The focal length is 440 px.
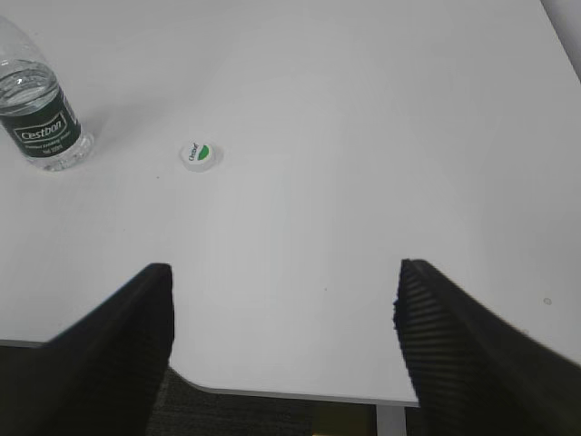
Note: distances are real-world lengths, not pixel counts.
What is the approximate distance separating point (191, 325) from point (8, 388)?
0.953 ft

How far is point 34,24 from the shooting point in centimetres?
56.5

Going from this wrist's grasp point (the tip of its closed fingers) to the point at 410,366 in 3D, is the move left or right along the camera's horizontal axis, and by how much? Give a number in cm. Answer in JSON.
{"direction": "right", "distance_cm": 3.1}

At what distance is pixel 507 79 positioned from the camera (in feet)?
1.72

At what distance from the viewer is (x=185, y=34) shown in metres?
0.56

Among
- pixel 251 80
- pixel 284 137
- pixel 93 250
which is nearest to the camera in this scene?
pixel 93 250

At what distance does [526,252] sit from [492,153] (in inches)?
4.45

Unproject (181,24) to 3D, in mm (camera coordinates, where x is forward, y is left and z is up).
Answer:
(572, 143, 225)

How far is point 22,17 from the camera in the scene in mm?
572

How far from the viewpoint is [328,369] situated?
33.1cm

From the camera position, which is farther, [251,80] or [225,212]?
[251,80]

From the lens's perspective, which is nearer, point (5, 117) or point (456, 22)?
point (5, 117)

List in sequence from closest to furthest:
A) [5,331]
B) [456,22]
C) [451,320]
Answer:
[451,320], [5,331], [456,22]

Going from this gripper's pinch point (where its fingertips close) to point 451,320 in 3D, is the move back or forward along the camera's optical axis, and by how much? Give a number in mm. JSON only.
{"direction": "back", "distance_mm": 33}

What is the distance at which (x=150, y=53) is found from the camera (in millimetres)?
538

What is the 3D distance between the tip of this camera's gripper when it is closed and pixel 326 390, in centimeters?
23.1

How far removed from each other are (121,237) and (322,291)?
0.595 feet

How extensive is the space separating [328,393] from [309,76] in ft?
1.14

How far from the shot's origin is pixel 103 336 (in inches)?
3.25

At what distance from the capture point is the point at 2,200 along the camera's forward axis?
0.41 meters

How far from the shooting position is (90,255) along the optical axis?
380mm

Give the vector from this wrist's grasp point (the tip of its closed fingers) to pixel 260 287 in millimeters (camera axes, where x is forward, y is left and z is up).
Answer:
(246, 26, -46)

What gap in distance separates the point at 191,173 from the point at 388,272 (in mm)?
208

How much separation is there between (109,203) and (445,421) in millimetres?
380

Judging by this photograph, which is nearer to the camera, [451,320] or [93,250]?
[451,320]

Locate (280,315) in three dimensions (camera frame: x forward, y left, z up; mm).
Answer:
(353, 10, -91)

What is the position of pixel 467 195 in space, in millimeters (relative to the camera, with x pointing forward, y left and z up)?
(427, -167, 5)
